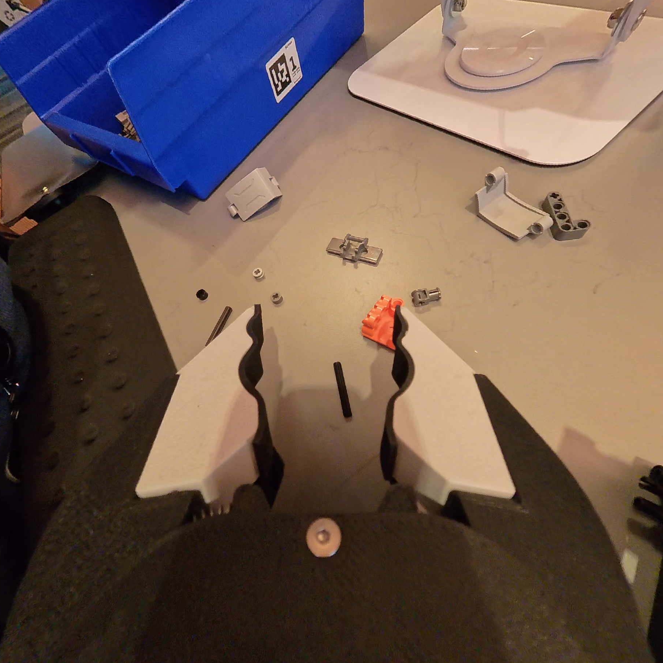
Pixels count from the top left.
Prompt: If you stretched a string from the dark angled beam near (564, 221) straight to the curved grey panel near (508, 208), how long would it be? Report lengths in m.
Response: 0.032

Prompt: For the point at (53, 284) and the curved grey panel near (508, 208), which is farther from the camera?
Response: point at (53, 284)

Prompt: Depth to the short black axle near (342, 388), please. Report lengths in m.
Response: 0.163

Prompt: Tell me how much more distant the black mat near (72, 307) is than the dark angled beam near (564, 221). Report lengths in m.
Response: 0.042

